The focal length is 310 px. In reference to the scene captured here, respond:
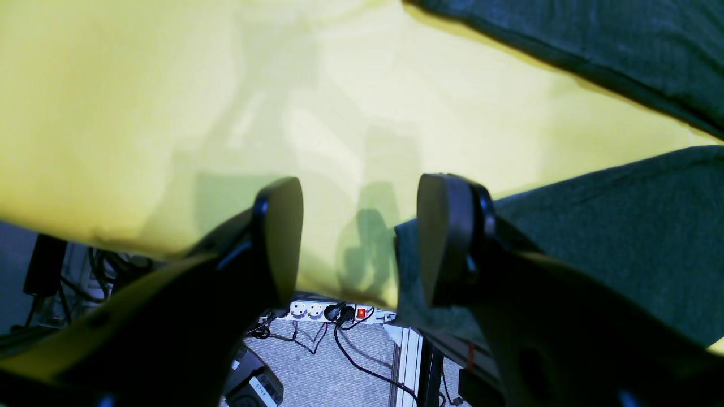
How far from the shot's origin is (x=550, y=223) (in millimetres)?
187

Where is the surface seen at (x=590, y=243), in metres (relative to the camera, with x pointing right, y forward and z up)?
(0.140, 0.192, -0.023)

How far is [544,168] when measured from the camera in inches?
7.56

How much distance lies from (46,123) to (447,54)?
210 millimetres

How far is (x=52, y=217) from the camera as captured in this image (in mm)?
140

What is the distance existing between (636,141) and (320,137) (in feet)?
0.705

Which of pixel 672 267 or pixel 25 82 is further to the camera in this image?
pixel 672 267

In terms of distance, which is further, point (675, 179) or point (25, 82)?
point (675, 179)

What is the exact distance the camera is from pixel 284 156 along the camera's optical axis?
161mm

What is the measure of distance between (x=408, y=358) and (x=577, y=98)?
836mm

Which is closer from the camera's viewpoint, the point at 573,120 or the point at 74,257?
the point at 573,120

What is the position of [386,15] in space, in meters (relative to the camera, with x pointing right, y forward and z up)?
(0.010, 0.178, 0.111)

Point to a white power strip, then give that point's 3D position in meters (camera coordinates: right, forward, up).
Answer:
(314, 310), at (-0.135, 0.778, -0.261)

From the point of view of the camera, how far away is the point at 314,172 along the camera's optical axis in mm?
163

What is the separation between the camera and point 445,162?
0.179 m

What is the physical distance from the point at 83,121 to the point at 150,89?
0.110ft

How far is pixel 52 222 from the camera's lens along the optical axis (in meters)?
0.141

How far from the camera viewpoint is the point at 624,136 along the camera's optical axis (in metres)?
0.207
